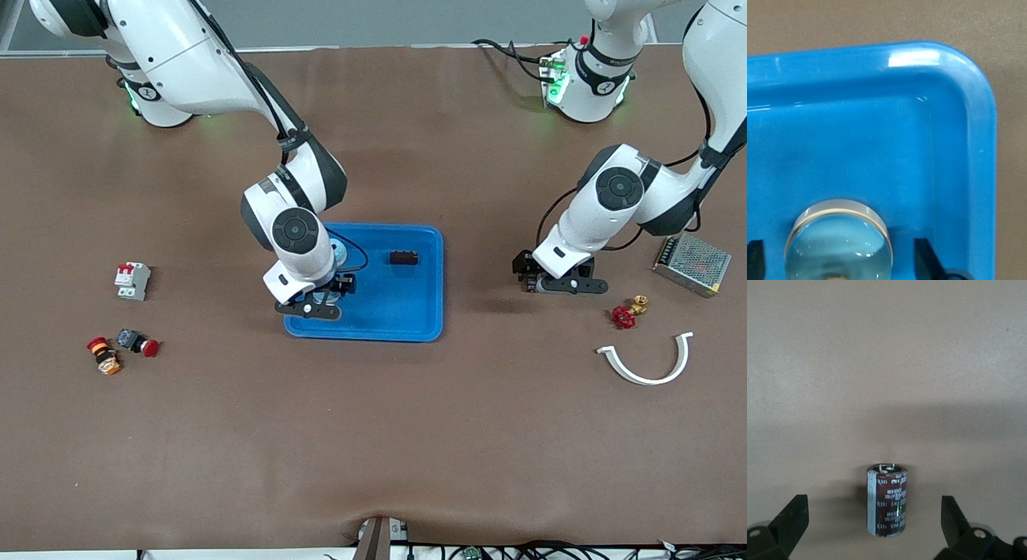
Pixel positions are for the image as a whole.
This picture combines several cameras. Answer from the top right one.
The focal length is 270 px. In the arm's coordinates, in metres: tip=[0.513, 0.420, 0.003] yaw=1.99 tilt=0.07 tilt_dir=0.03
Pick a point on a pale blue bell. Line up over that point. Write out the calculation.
Pale blue bell: pixel (839, 258)
Where the gripper would land: (839, 245)
Offset right in the picture ≈ 0.004 m
Offset up in the picture ≈ 0.010 m (measured parallel to the ground, though from here the point appears below the landing spot)
Picture right, in the arm's axes = (cos(yaw), sin(yaw)) = (cos(1.99), sin(1.99)) = (-0.407, 0.913)
Picture up, in the arm's axes = (-sin(yaw), cos(yaw)) = (-0.913, -0.407)
Move = offset right × picture right + offset up × picture up = 0.004 × (-0.407, 0.913) + 0.010 × (-0.913, -0.407) = (-0.011, 0.000) m
Target = tip + move = (0.513, 0.420) + (-0.011, 0.000) = (0.502, 0.420) m
Distance to move = √((-0.011)² + 0.000²) = 0.011 m
Lined up before the move (within 0.02 m)? 0.011 < 0.02, so yes
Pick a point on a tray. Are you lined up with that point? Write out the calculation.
Tray: pixel (842, 124)
Where the gripper would land: (839, 245)
Offset right in the picture ≈ 0.003 m
Offset up in the picture ≈ 0.073 m
Picture right, in the arm's axes = (cos(yaw), sin(yaw)) = (cos(1.99), sin(1.99)) = (-0.407, 0.913)
Picture up, in the arm's axes = (-sin(yaw), cos(yaw)) = (-0.913, -0.407)
Move = offset right × picture right + offset up × picture up = 0.003 × (-0.407, 0.913) + 0.073 × (-0.913, -0.407) = (-0.068, -0.027) m
Target = tip + move = (0.513, 0.420) + (-0.068, -0.027) = (0.445, 0.393) m
Distance to move = √((-0.068)² + (-0.027)²) = 0.073 m
Lined up (within 0.02 m)? 0.073 ≥ 0.02, so no
